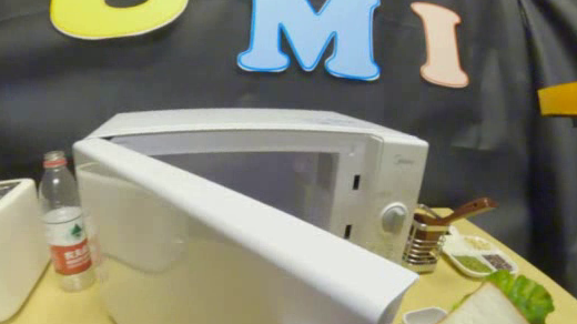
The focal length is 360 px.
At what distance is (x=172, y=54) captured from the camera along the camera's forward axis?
27.97 inches

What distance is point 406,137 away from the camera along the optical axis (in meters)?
0.490

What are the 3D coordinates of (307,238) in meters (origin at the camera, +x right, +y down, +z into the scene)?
(0.008, 0.034, 0.137)

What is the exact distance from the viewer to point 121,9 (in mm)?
637

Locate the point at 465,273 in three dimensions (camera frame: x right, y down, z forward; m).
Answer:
(0.358, 0.221, 0.610)

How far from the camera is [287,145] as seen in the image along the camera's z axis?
0.431m

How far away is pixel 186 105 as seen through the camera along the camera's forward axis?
0.752 metres

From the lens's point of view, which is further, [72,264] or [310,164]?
[310,164]

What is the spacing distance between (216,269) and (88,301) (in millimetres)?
408

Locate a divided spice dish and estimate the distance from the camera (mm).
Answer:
(482, 259), 662 mm

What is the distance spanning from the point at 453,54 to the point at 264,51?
0.561m

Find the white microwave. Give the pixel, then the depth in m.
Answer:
(358, 169), 0.482 m

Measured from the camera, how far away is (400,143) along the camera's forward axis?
458 millimetres

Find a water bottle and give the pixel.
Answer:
[67,224]

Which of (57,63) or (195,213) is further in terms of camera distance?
(57,63)

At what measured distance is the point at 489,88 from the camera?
0.980 meters

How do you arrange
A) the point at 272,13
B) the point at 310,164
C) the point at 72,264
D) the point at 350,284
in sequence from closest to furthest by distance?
the point at 350,284, the point at 72,264, the point at 310,164, the point at 272,13

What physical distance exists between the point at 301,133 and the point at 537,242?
1.012 meters

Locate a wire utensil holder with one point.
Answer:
(424,236)

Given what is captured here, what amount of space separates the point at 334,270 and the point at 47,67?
0.741 metres

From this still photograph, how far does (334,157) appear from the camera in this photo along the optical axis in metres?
0.485
